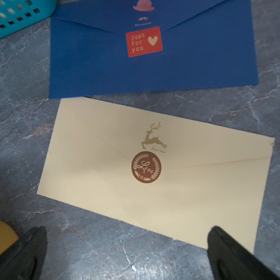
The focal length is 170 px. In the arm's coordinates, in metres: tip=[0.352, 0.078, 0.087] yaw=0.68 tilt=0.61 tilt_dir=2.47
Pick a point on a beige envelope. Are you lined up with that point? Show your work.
Beige envelope: pixel (151, 198)
Spot straight below the gripper: (138, 203)
Offset right in the picture ~ 0.013 m
Offset up in the picture ~ 0.005 m
Picture right, in the arm's axes = (cos(yaw), sin(yaw)) = (cos(0.68), sin(0.68)) = (0.778, 0.629)
Picture up, in the arm's axes = (-sin(yaw), cos(yaw)) = (-0.629, 0.778)
Move = offset right * picture right + offset up * picture up = 0.013 * (0.778, 0.629) + 0.005 * (-0.629, 0.778) = (0.007, 0.012) m
Goal = tip + move = (0.352, 0.078) + (0.007, 0.012) = (0.359, 0.090) m
Distance to move = sqrt(0.007**2 + 0.012**2) = 0.014 m
Lined up (within 0.02 m)? 0.014 < 0.02, so yes
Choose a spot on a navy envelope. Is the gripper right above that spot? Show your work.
Navy envelope: pixel (151, 70)
Spot straight below the gripper: (138, 203)
Offset right in the picture ~ 0.015 m
Offset up in the picture ~ 0.130 m
Picture right, in the arm's axes = (cos(yaw), sin(yaw)) = (cos(0.68), sin(0.68)) = (0.778, 0.629)
Picture up, in the arm's axes = (-sin(yaw), cos(yaw)) = (-0.629, 0.778)
Move = offset right * picture right + offset up * picture up = 0.015 * (0.778, 0.629) + 0.130 * (-0.629, 0.778) = (-0.070, 0.111) m
Goal = tip + move = (0.352, 0.078) + (-0.070, 0.111) = (0.282, 0.189) m
Distance to move = sqrt((-0.070)**2 + 0.111**2) = 0.131 m
Lined up (within 0.02 m)? 0.131 >= 0.02, so no
